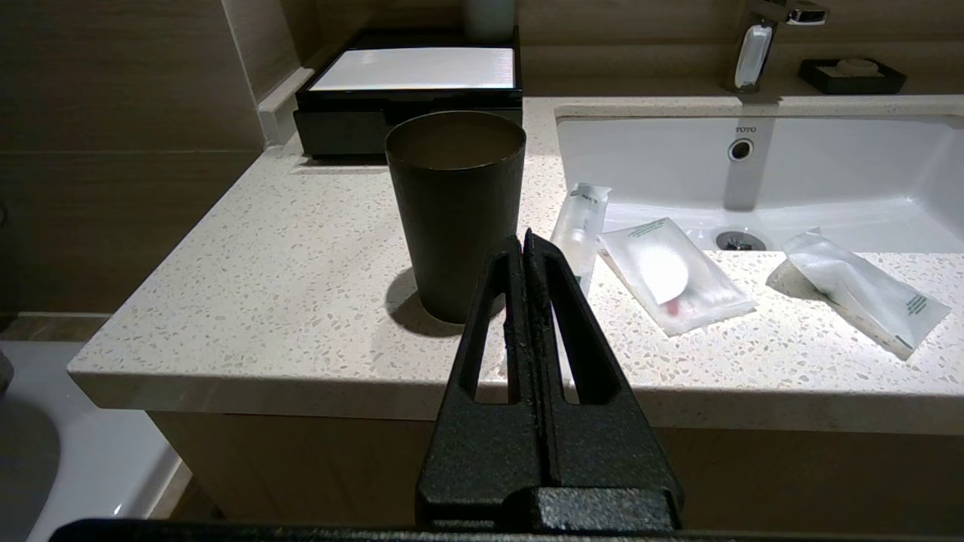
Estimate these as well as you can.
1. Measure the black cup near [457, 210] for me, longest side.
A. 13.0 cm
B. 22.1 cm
A. 13.0 cm
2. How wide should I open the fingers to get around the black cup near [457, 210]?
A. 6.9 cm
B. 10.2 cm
A. 6.9 cm
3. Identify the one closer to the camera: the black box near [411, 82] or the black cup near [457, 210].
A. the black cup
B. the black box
A. the black cup
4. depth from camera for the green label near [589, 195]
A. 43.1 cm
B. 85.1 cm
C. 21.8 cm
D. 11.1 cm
A. 43.1 cm
